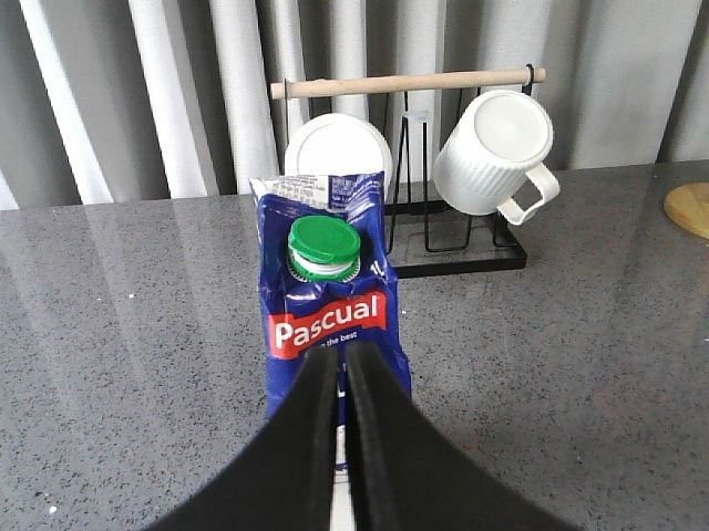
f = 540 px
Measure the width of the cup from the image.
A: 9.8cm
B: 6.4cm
A
